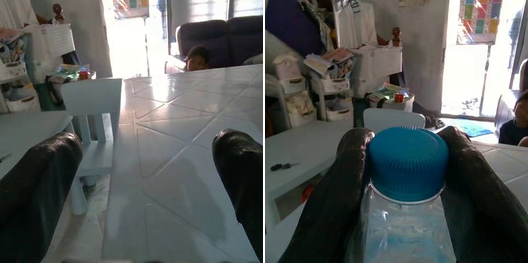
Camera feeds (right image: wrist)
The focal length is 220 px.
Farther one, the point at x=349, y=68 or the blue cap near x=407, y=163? point at x=349, y=68
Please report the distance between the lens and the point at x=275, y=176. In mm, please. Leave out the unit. 883
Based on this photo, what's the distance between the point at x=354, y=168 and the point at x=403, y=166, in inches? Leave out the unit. 0.6
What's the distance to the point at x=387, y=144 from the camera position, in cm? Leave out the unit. 7.9
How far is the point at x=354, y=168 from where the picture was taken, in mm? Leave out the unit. 65
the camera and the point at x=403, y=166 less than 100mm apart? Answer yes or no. yes
